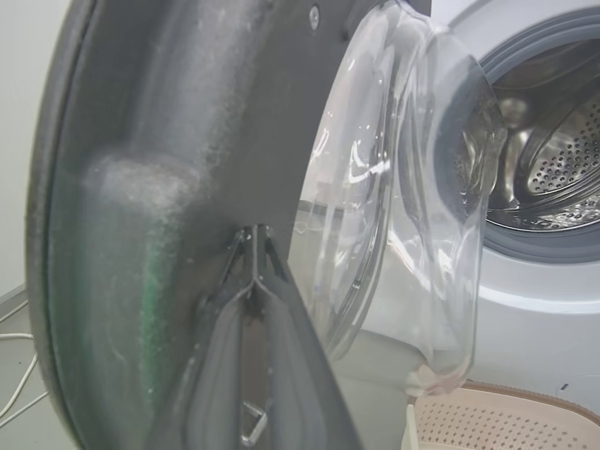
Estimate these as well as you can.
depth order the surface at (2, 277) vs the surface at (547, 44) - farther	surface at (2, 277)
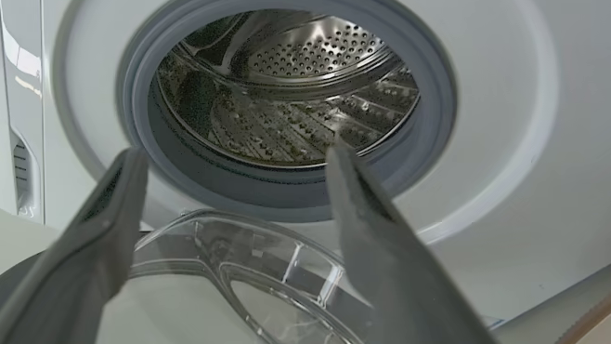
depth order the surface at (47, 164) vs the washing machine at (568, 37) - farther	surface at (47, 164)
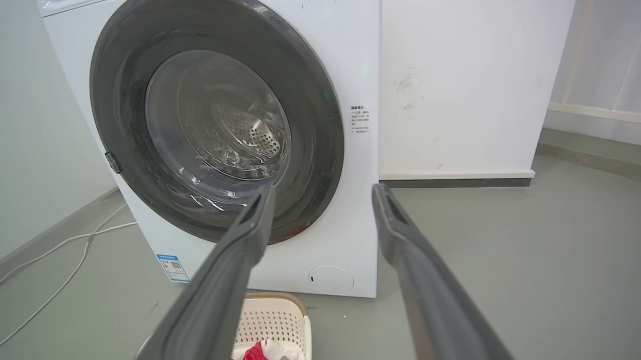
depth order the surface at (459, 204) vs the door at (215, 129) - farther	surface at (459, 204)
